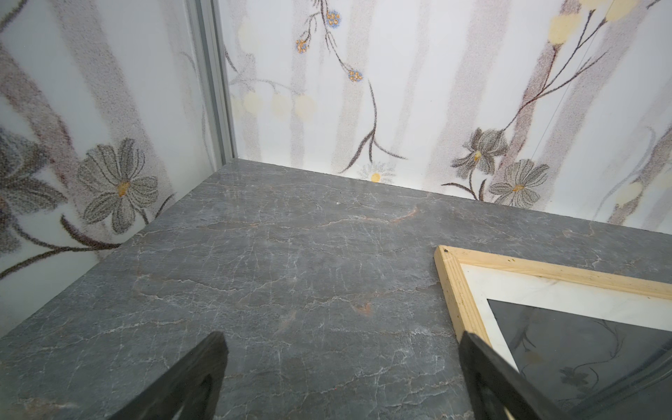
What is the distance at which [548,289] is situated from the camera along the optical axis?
28.6cm

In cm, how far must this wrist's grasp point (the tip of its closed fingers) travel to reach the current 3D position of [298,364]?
12.5

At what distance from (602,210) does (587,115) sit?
0.659 feet

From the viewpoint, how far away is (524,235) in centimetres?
38.1

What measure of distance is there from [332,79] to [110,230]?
0.384 m

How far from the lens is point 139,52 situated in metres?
0.296

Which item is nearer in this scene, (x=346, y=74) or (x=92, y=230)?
(x=92, y=230)

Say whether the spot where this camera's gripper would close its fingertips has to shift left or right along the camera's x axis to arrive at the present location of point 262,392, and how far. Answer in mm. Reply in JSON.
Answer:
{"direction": "left", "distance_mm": 60}

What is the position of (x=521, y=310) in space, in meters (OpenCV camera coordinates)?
(0.196, 0.107, 0.259)

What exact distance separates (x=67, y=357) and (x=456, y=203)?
50.6 centimetres

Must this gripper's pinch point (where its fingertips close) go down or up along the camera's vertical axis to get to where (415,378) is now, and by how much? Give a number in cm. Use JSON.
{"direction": "down", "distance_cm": 8.1}

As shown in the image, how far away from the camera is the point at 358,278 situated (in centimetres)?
27.1

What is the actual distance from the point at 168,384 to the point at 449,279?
0.258 metres

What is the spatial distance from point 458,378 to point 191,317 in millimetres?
238

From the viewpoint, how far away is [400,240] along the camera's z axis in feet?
1.088

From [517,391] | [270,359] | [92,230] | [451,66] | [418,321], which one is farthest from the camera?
[451,66]

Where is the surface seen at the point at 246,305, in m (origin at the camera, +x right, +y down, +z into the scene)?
(-0.095, 0.088, 0.227)

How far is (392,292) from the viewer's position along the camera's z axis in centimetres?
26.0

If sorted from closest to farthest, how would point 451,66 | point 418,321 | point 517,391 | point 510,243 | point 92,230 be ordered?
point 517,391 < point 418,321 < point 92,230 < point 510,243 < point 451,66

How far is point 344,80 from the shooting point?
0.416 m

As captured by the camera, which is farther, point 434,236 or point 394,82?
point 394,82

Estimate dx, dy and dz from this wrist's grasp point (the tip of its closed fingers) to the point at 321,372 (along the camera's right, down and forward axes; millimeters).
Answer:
(-17, 73, 95)

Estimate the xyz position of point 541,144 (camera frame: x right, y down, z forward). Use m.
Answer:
(0.367, -0.110, 0.435)

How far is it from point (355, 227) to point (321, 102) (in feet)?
0.784

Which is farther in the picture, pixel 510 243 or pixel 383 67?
pixel 383 67

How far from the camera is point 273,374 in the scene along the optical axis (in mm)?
184

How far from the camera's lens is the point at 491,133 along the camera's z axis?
43.5 cm
